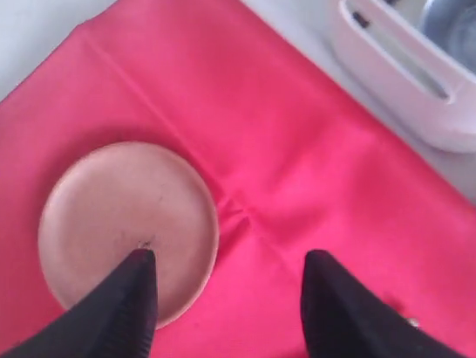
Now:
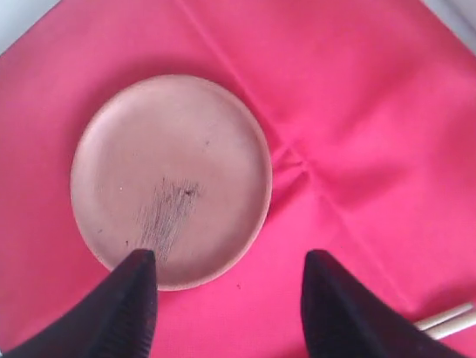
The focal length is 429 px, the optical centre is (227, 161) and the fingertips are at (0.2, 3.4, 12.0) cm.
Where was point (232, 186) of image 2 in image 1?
[184, 235]
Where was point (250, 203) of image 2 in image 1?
[200, 249]
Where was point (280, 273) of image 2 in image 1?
[232, 309]
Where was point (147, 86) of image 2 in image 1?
[103, 153]
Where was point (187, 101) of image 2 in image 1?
[140, 164]
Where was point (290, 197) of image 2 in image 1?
[235, 241]
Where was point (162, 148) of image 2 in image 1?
[120, 206]
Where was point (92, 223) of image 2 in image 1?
[60, 277]
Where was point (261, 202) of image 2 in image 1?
[210, 247]
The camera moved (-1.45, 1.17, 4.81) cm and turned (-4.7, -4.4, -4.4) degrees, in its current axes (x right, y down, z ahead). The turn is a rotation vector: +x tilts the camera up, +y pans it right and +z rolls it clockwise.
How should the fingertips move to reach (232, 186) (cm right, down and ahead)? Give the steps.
In image 1: (184, 235)
Lens distortion: small
With the camera's turn undone = (184, 235) rotated by (4.7, 4.4, 4.4) degrees = (213, 197)
Disparity in x = 213 − 232 = -19 px
Pixels from centre = 213 − 227 = -14 px
Depth = (focal length × move right − pixels from centre × move ahead) ÷ disparity = (429 × (-1.45) − (-14) × 4.81) ÷ (-19) = (-622.05 − (-67.34)) ÷ (-19) = -554.71 ÷ (-19) = 29.2 cm
Right of the camera = (x − centre x) × depth ÷ focal length = (232 − 227) × 29.2 ÷ 429 = 0.3 cm
Down from the camera = (y − centre y) × depth ÷ focal length = (186 − 161) × 29.2 ÷ 429 = 1.7 cm
Offset = (right, down, depth) − fingertips = (0.3, 1.7, 29.2) − (0.2, 3.4, 12.0) = (0.1, -1.7, 17.2) cm
Between the fingers? no
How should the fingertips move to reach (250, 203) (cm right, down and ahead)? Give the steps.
In image 1: (200, 249)
Lens distortion: small
With the camera's turn undone = (200, 249) rotated by (4.7, 4.4, 4.4) degrees = (228, 212)
Disparity in x = 228 − 250 = -22 px
Pixels from centre = 228 − 227 = 1 px
Depth = (focal length × move right − pixels from centre × move ahead) ÷ disparity = (429 × (-1.45) − 1 × 4.81) ÷ (-22) = (-622.05 − 4.81) ÷ (-22) = -626.86 ÷ (-22) = 28.5 cm
Right of the camera = (x − centre x) × depth ÷ focal length = (250 − 227) × 28.5 ÷ 429 = 1.5 cm
Down from the camera = (y − centre y) × depth ÷ focal length = (203 − 161) × 28.5 ÷ 429 = 2.8 cm
Offset = (right, down, depth) − fingertips = (1.5, 2.8, 28.5) − (0.2, 3.4, 12.0) = (1.3, -0.6, 16.5) cm
Between the fingers? no
